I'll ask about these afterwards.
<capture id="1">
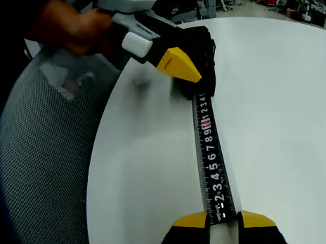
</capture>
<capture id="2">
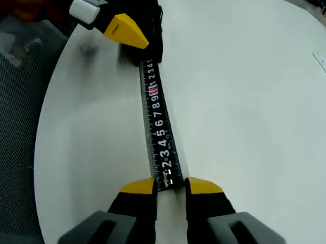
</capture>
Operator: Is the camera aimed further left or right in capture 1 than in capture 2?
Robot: left
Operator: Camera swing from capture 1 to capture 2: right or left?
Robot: right
